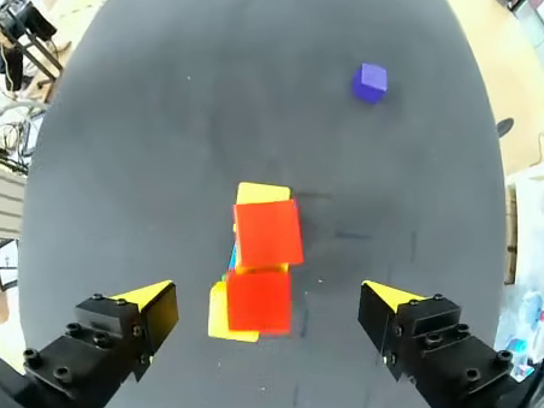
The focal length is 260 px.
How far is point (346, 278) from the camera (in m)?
0.23
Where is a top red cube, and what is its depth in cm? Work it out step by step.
Location: (267, 225)
Edge pixels: (237, 236), (300, 231)
Size in the image = sqrt((300 - 237)^2 + (236 - 231)^2) = 63 px
Physical size ≈ 2.9 cm
Distance from the camera = focal length * physical size / size in the image = 260 * 2.9 / 63 = 12.0 cm
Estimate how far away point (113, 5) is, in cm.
28.0
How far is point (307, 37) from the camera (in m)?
0.28
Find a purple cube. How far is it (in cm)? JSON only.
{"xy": [370, 83], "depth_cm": 23.6}
